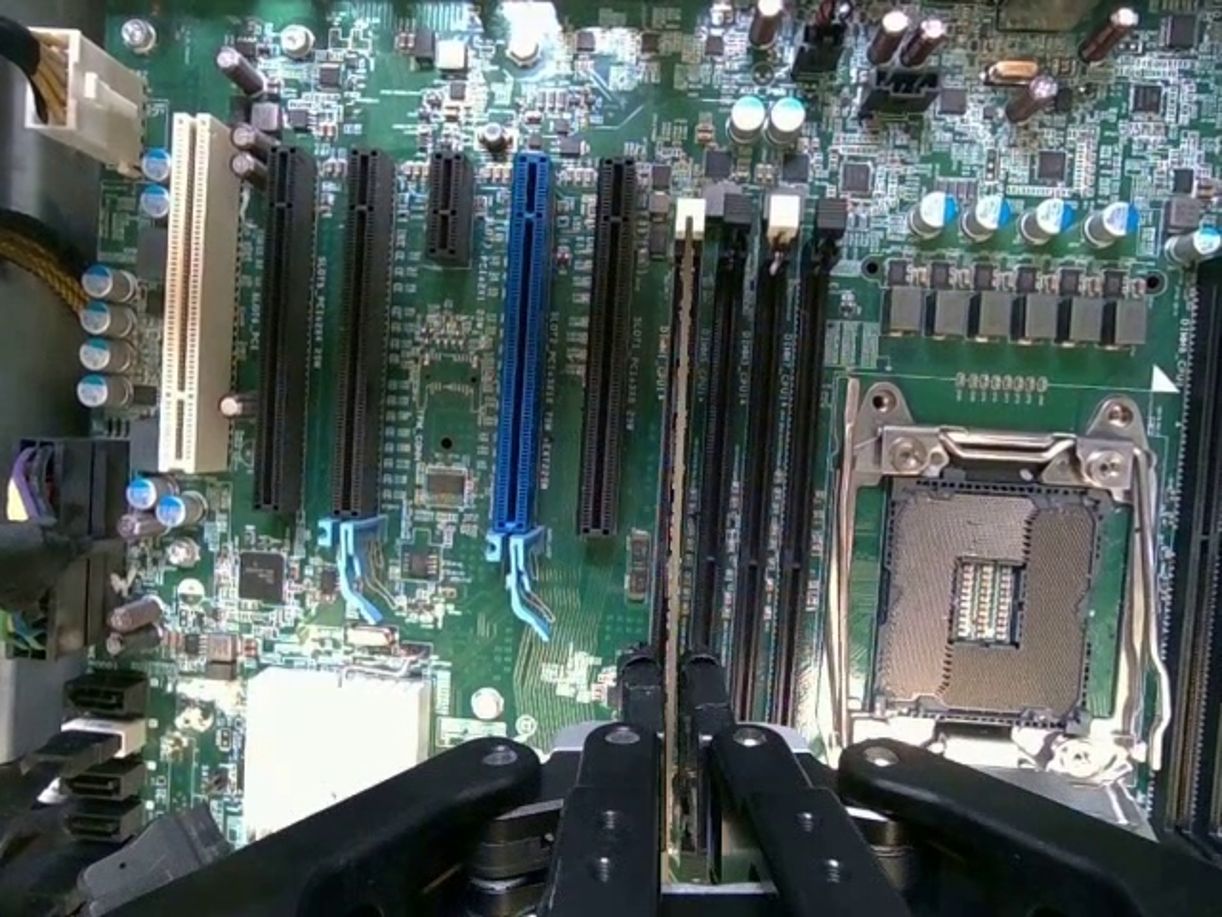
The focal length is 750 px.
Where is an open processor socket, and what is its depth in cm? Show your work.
Location: (993, 595)
Endpoints: (831, 574), (1155, 593)
Span in the image = √((1155 − 831)² + (593 − 574)²) = 325 px
Real span ≈ 7.7 cm
Distance from the camera = focal length × real span ÷ span in the image = 750 × 7.7 ÷ 325 = 17.8 cm
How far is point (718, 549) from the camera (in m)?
0.184
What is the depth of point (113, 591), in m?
0.193
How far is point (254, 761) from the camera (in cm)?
18.6
